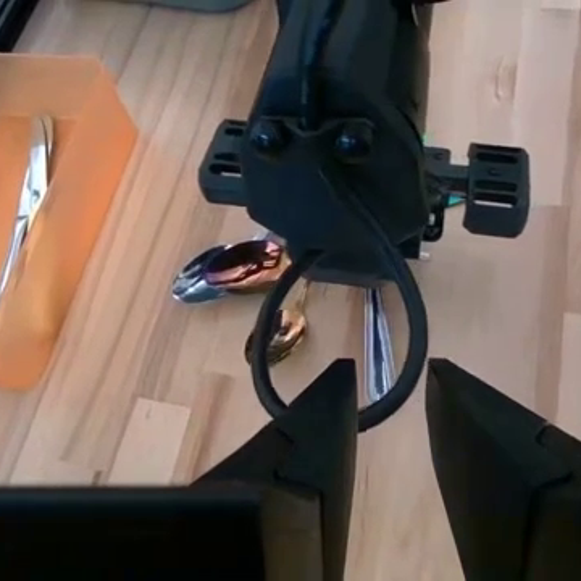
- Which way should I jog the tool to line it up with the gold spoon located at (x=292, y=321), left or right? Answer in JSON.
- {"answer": "left"}
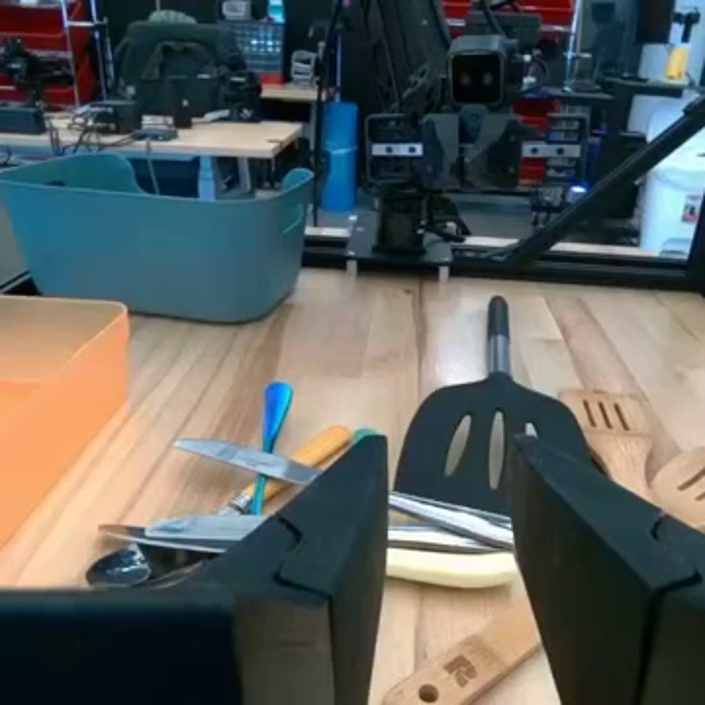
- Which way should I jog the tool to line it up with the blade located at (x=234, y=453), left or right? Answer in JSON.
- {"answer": "left"}
